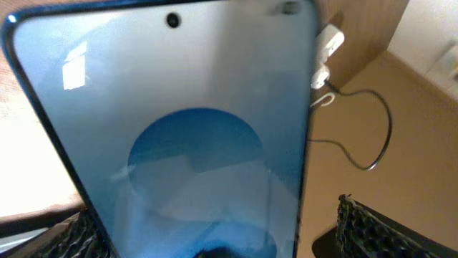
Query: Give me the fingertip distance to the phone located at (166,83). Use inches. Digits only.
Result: 2.4
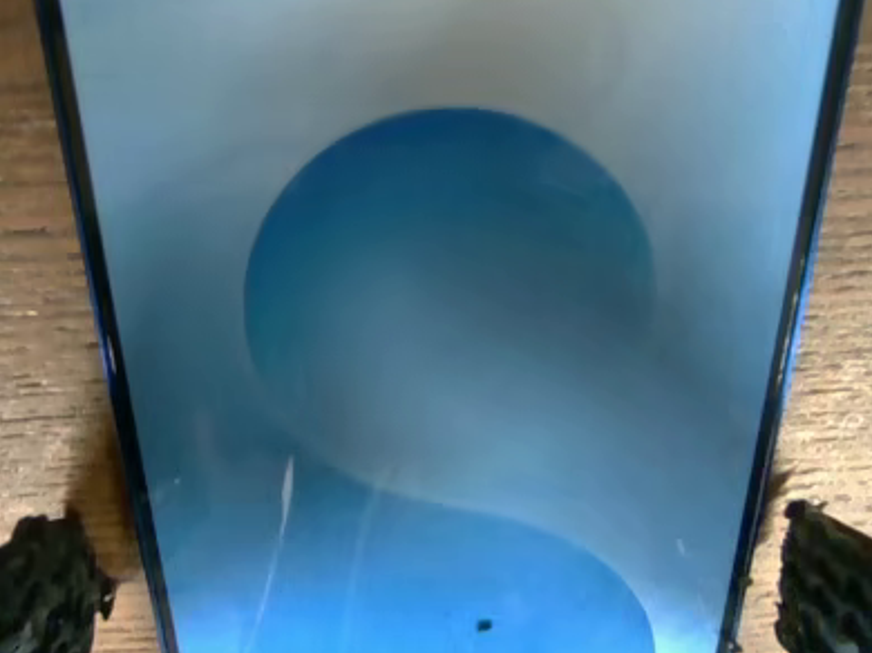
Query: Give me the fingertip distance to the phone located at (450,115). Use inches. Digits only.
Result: 2.2
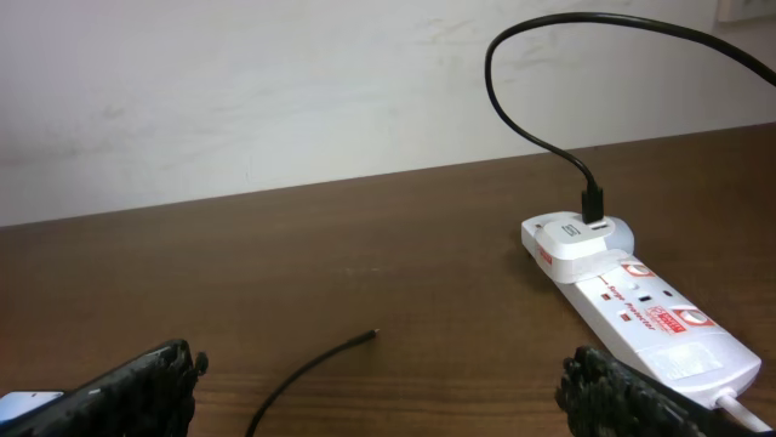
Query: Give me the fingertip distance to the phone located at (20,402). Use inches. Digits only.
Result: 16.6
